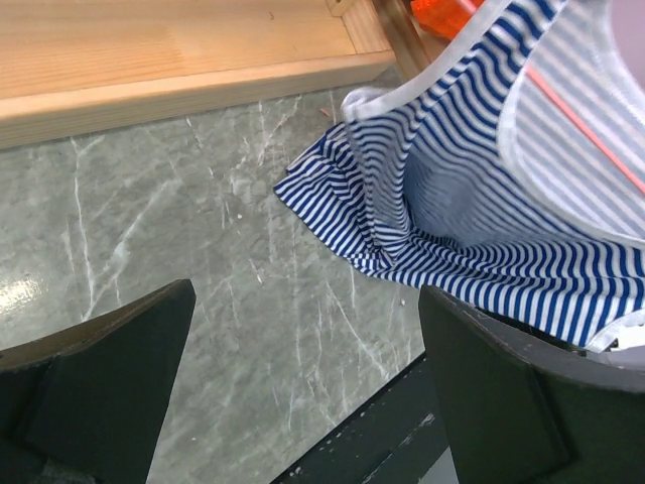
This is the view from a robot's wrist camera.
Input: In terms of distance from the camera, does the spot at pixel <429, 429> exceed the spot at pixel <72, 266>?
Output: Yes
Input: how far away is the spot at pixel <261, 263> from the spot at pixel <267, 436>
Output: The direct distance between the spot at pixel <267, 436> and the spot at pixel <261, 263> works out to 17.4 cm.
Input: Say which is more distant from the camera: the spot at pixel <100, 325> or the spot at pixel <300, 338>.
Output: Out of the spot at pixel <100, 325> and the spot at pixel <300, 338>, the one further from the camera is the spot at pixel <300, 338>.
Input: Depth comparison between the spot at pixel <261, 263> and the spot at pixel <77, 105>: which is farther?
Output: Given the spot at pixel <261, 263> and the spot at pixel <77, 105>, the farther one from the lens is the spot at pixel <261, 263>.
